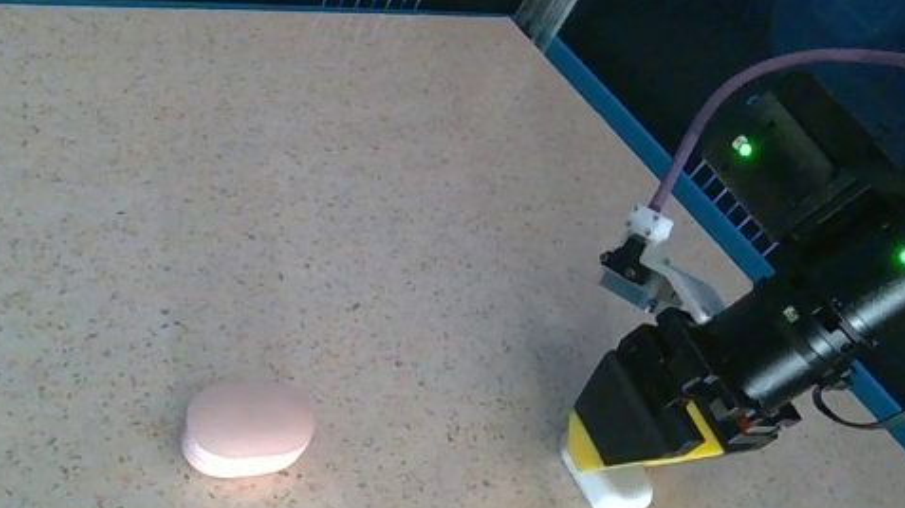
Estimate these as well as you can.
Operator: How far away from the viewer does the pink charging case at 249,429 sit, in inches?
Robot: 13.1
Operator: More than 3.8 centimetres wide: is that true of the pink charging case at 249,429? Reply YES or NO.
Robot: YES.
